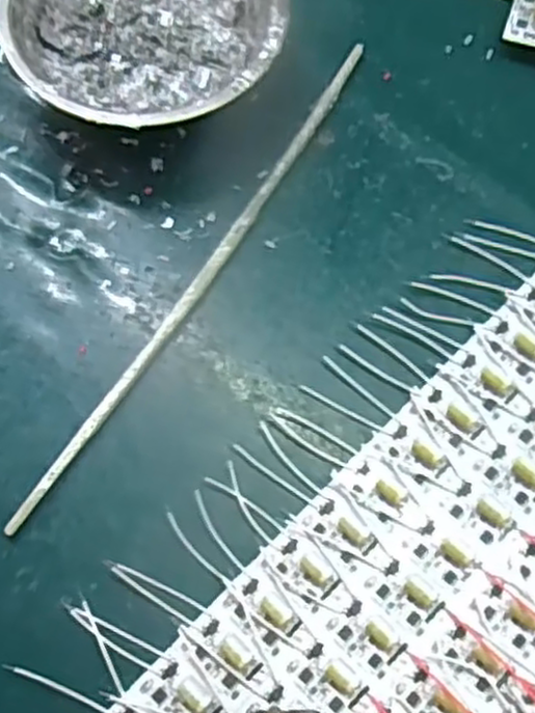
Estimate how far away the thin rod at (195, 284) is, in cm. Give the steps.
Edges: (363, 54), (11, 536)
True size ≈ 26.5 cm
Apparent size = sqrt((363 - 11)^2 + (536 - 54)^2) = 597 px
Focal length ≈ 780 px
Depth = focal length * true size / apparent size = 780 * 26.5 / 597 = 34.6 cm
